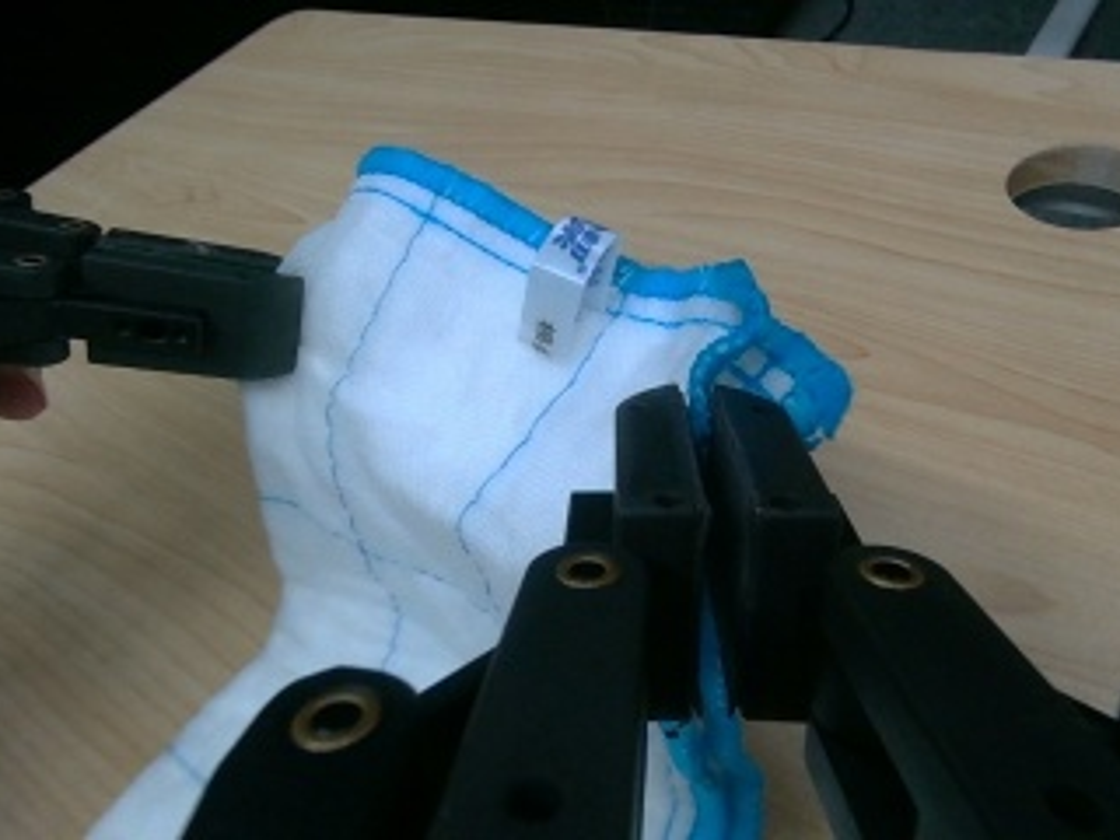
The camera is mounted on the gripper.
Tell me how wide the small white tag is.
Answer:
About 1.0 cm, judging by the image.
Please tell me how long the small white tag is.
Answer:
Approximately 2.2 cm.
